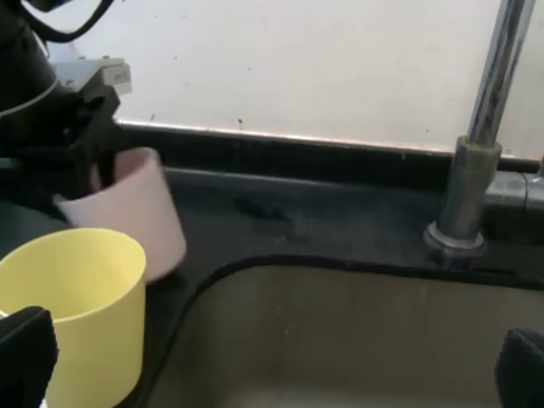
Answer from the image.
[request] If someone wants to set a spoon beside the faucet at pixel <478, 186> on the same side as the gripper, which side, left or right, in the camera's view should they use?
(A) right
(B) left
[reply] B
[request] On a mirror-reversed display of this view, which side of the faucet at pixel <478, 186> would the yellow cup at pixel <74, 273> show up on, right or left?
(A) left
(B) right
[reply] B
[request] Sweeping upward from the bottom border of the picture, would the yellow cup at pixel <74, 273> be reached after the faucet at pixel <478, 186>?
(A) no
(B) yes
[reply] A
